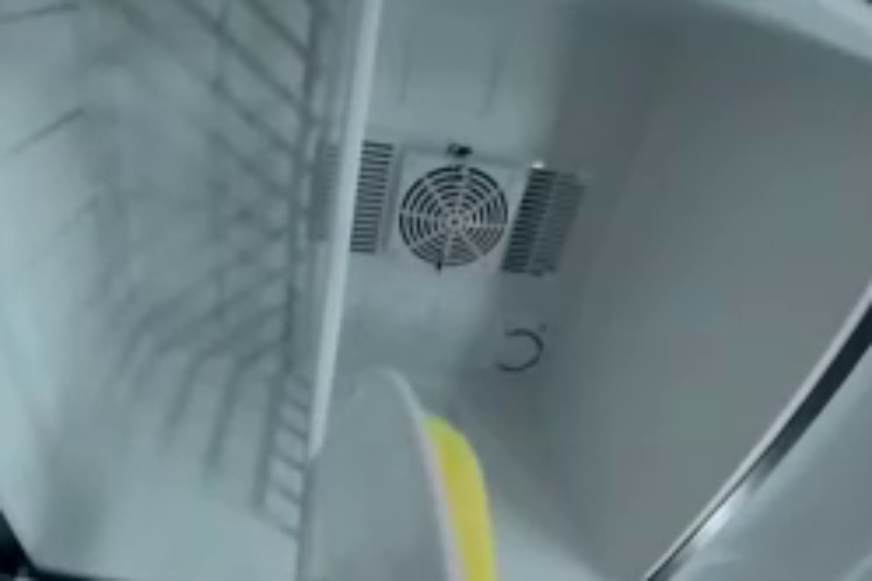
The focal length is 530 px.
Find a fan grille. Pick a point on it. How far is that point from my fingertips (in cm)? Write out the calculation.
Where the fingertips would meet: pixel (422, 571), depth ≈ 11.0 cm
Fan grille: pixel (450, 211), depth ≈ 35.5 cm
Ahead = object depth - fingertip depth = 35.5 - 11.0 = 24.5 cm
Right of the fingertips ≈ 3.6 cm
Down from the fingertips ≈ -13.4 cm
Distance = √(ahead² + right² + down²) = √(24.5² + 3.6² + (-13.4)²) = 28.2 cm
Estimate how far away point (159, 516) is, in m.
0.313
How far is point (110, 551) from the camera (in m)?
0.287
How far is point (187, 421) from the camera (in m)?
0.377
